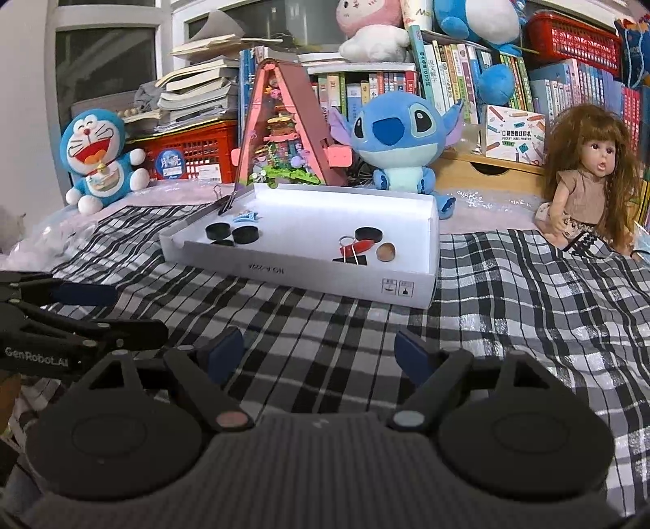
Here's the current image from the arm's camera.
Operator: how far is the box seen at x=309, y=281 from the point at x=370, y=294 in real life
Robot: 5.6 centimetres
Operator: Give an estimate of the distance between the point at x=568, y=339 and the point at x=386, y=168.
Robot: 34.5 centimetres
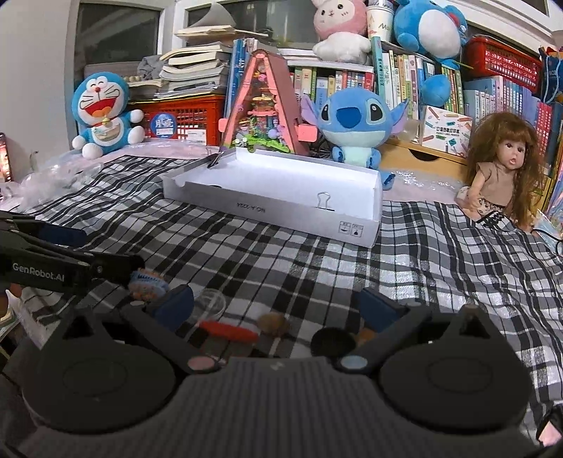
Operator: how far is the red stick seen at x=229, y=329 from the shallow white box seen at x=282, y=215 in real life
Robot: 16.4 centimetres
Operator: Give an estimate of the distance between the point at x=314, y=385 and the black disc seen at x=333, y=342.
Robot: 14.5 centimetres
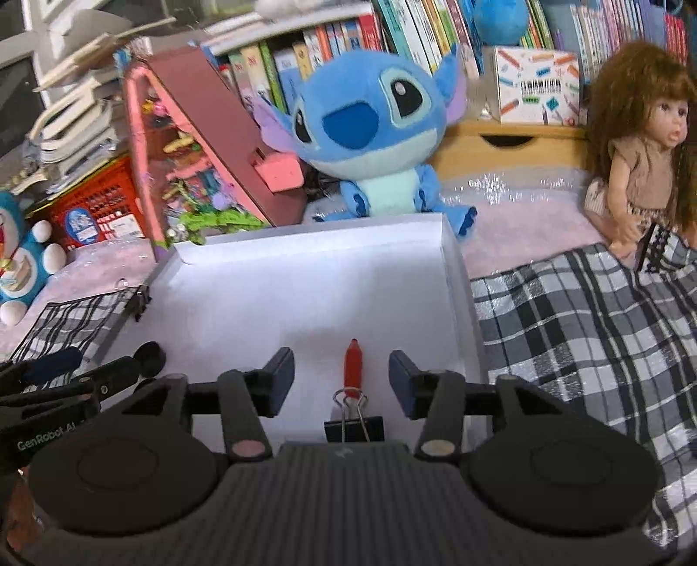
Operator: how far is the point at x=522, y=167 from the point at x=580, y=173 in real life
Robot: 8.7 centimetres
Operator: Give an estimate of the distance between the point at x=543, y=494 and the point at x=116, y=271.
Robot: 49.9 centimetres
